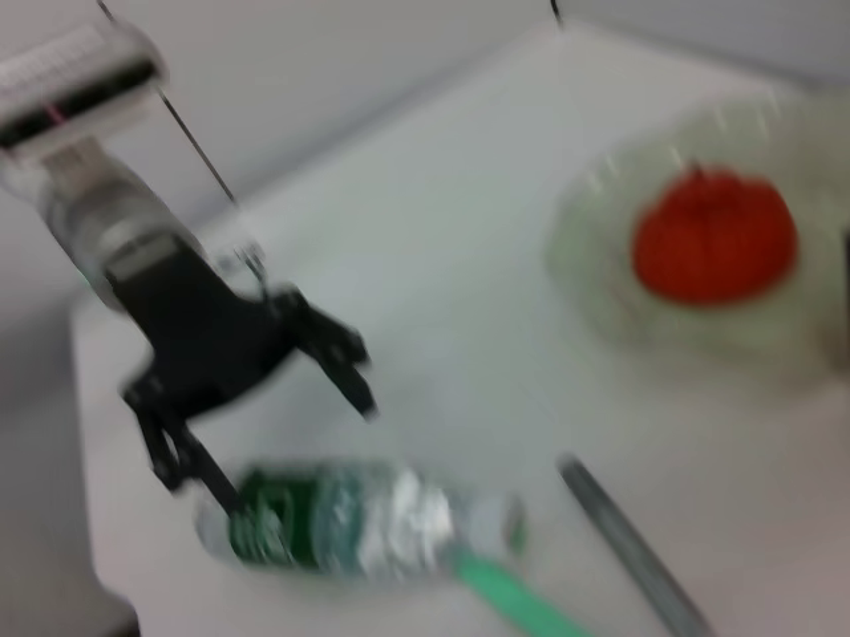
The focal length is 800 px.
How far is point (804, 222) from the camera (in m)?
0.486
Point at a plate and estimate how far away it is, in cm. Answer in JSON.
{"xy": [598, 252], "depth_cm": 49.6}
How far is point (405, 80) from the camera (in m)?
0.861
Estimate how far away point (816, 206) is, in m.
0.489
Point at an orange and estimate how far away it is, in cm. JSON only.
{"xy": [715, 235], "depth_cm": 44.2}
